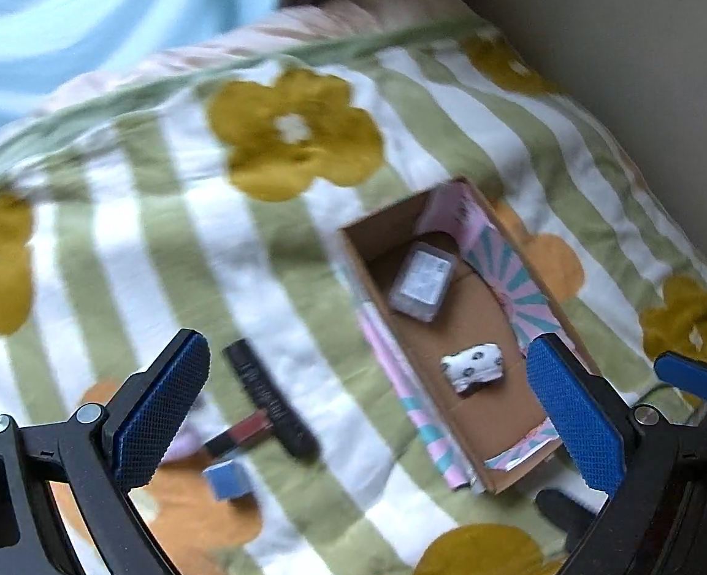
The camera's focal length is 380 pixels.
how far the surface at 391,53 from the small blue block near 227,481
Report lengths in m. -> 0.738
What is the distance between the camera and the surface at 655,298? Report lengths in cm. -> 48.0
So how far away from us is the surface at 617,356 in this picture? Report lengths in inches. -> 17.3
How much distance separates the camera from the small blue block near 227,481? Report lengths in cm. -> 34.7
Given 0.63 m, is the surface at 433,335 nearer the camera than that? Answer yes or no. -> Yes
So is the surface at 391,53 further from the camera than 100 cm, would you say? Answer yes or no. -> No
